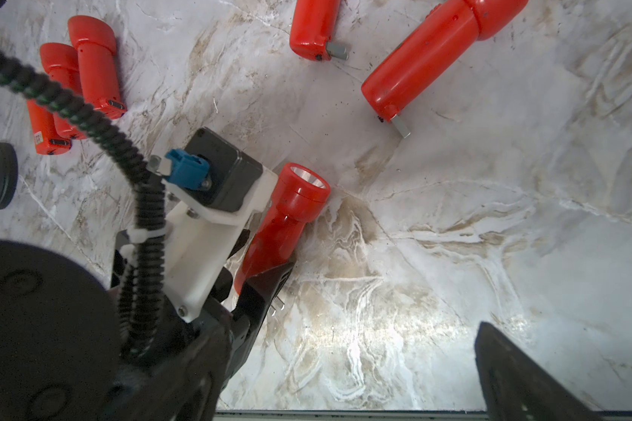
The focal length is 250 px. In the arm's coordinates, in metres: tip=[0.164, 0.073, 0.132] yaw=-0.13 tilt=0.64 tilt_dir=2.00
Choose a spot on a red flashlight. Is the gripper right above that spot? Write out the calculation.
Red flashlight: pixel (302, 191)
Where the gripper would land: (407, 269)
Gap right in the picture ≈ -0.073 m
Gap up in the picture ≈ 0.058 m
Picture right, in the arm's axes = (cos(yaw), sin(yaw)) = (cos(-0.13), sin(-0.13)) = (0.992, -0.130)
Picture up, in the arm's axes = (-sin(yaw), cos(yaw)) = (0.130, 0.992)
Move = gap right × picture right + gap up × picture up = -0.073 × (0.992, -0.130) + 0.058 × (0.130, 0.992) = (-0.065, 0.067) m
Target = tip + move = (0.164, 0.073) + (-0.065, 0.067) = (0.099, 0.140) m
Distance to move = √((-0.065)² + 0.067²) = 0.093 m
Lined up (within 0.02 m)? 0.093 ≥ 0.02, so no
